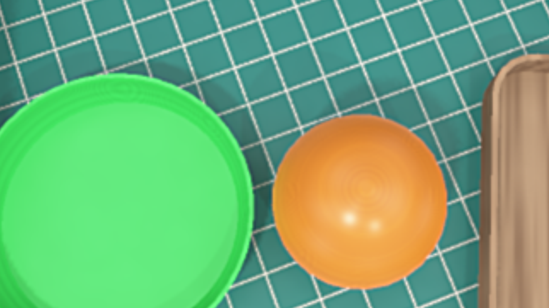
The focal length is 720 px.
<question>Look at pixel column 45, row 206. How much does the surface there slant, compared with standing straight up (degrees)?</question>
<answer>90°</answer>
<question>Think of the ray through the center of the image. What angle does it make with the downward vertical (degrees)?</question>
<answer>11°</answer>
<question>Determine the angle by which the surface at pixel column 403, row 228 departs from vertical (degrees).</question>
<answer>55°</answer>
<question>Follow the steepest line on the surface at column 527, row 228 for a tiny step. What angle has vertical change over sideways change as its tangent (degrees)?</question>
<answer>0°</answer>
